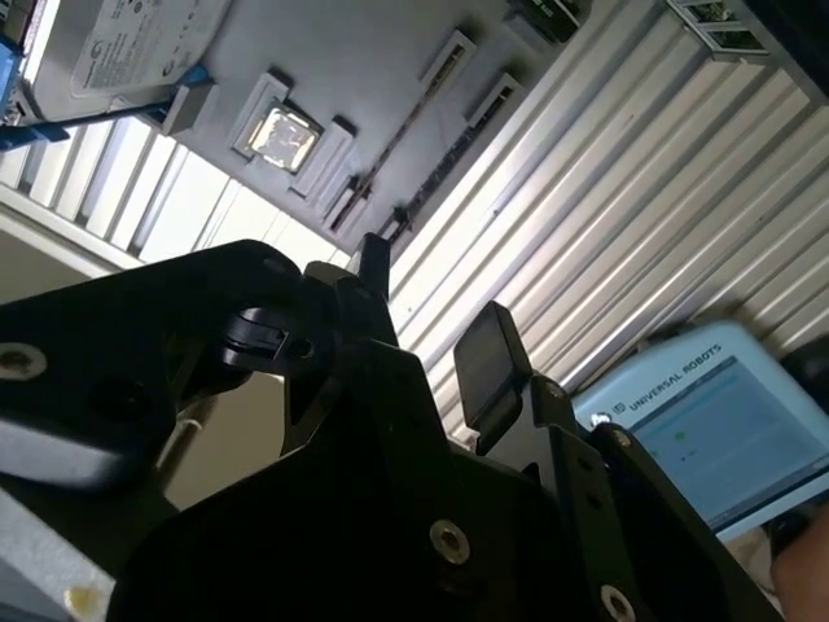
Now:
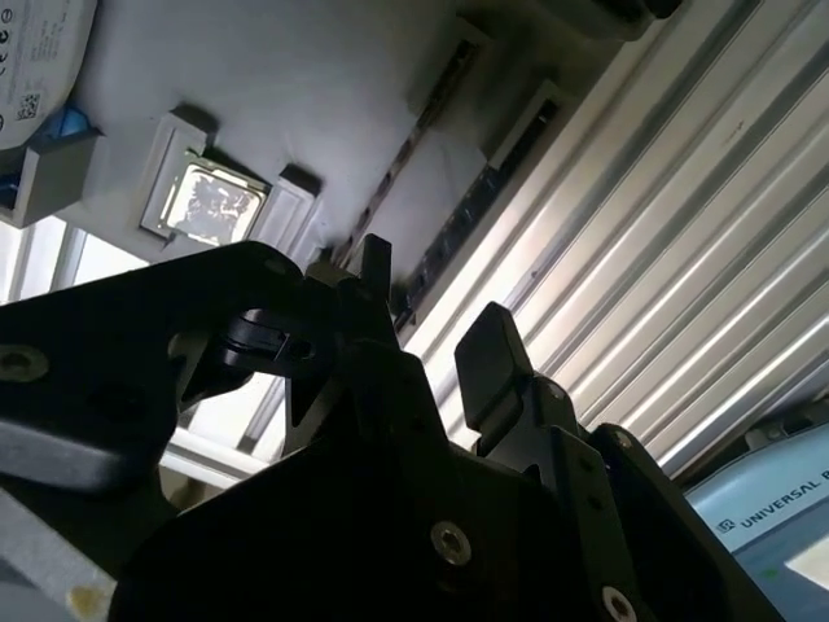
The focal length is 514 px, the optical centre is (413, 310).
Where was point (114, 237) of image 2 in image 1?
[210, 155]
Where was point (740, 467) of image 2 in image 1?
[630, 363]
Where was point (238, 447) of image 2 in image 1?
hidden
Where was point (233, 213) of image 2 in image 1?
[297, 144]
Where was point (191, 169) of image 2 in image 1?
[274, 110]
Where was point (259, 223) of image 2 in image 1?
[313, 153]
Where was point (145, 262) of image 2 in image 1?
[228, 176]
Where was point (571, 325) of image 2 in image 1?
[519, 249]
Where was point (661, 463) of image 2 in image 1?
[580, 366]
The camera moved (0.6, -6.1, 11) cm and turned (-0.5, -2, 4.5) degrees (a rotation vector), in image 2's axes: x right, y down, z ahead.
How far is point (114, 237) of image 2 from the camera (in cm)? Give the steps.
Same point in image 1: (210, 155)
Lens distortion: small
With the camera's turn undone = (210, 155) rotated by (0.5, 2, -4.5) degrees = (218, 168)
Parallax in x = 218 - 114 = 104 px
Pixels from centre = 218 - 413 = -195 px
Depth = (focal length * move right - pixels from centre * move ahead) / parallax = (514 * 0.6 - (-195) * 11) / 104 = (308.4 - (-2145)) / 104 = 2453.4 / 104 = 23.6 cm
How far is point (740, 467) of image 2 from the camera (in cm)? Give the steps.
Same point in image 1: (630, 363)
Lens distortion: small
With the camera's turn undone = (630, 363) rotated by (0.5, 2, -4.5) degrees = (655, 341)
Parallax in y = 341 - 467 = -126 px
Pixels from centre = 341 - 310 = 31 px
Depth = (focal length * move down - pixels from centre * move ahead) / parallax = (514 * (-6.1) - 31 * 11) / (-126) = (-3135.4 - 341) / (-126) = -3476.4 / (-126) = 27.6 cm
